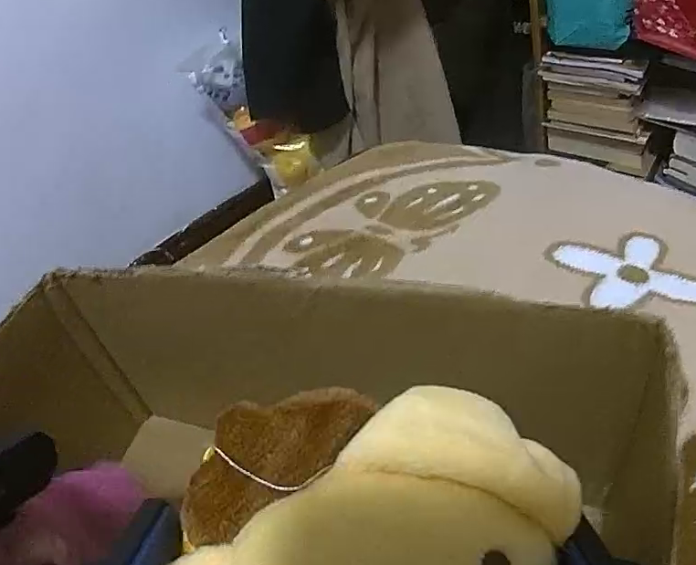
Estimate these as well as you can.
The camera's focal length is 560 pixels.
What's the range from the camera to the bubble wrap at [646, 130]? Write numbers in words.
not found
